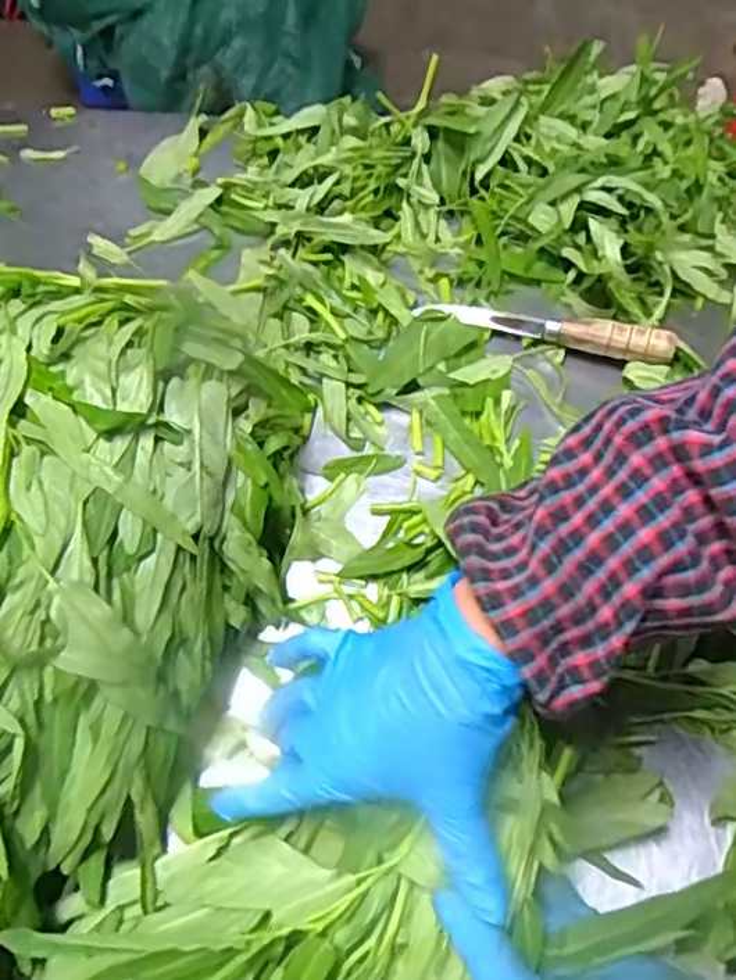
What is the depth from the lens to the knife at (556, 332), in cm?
60.9
